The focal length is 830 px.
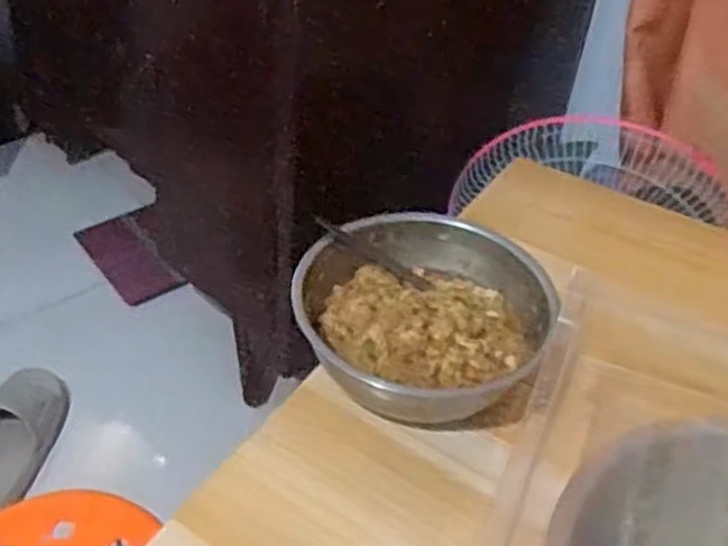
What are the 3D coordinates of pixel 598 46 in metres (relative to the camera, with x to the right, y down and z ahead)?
(0.383, -0.376, 1.379)

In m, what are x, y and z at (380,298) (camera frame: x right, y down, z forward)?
(0.014, 0.022, 0.792)

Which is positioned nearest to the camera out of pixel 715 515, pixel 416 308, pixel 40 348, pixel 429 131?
pixel 715 515

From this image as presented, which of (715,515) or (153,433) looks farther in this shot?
(153,433)

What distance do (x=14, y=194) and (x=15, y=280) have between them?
19.2 cm

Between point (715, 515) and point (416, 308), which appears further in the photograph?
point (416, 308)

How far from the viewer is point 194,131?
1.327 m

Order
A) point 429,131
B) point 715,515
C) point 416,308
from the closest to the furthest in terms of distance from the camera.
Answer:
point 715,515 → point 416,308 → point 429,131

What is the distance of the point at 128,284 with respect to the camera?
160.1 centimetres

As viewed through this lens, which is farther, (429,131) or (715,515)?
(429,131)

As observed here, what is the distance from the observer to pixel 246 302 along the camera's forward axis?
1.312m

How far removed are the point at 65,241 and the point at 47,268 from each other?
2.82 inches

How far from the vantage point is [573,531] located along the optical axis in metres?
0.538

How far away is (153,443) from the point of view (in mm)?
1926

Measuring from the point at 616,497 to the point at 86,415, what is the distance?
1.537 m

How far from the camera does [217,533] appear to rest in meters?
0.663

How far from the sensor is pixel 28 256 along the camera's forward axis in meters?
1.762

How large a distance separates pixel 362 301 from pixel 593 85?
81.0 cm

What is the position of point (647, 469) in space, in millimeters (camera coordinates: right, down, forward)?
(180, 124, 572)

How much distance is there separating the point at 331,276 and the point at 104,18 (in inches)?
36.71

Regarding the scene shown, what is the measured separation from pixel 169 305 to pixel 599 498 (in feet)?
4.908

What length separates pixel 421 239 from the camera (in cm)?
84.6

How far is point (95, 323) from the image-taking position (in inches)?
72.15
